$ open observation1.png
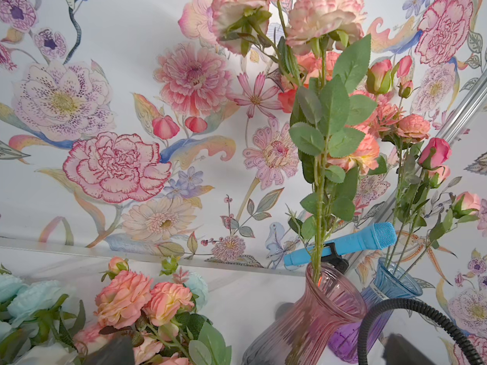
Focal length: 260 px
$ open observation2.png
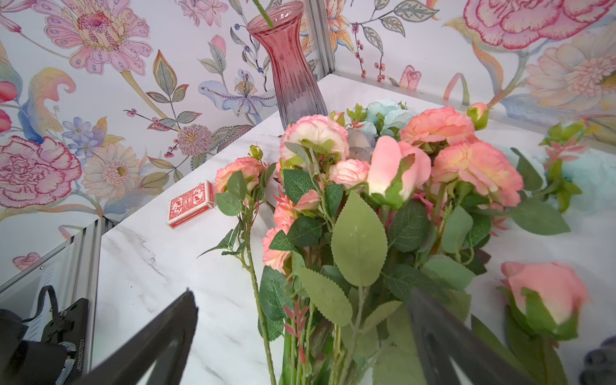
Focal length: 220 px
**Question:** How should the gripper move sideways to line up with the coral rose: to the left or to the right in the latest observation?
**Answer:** right

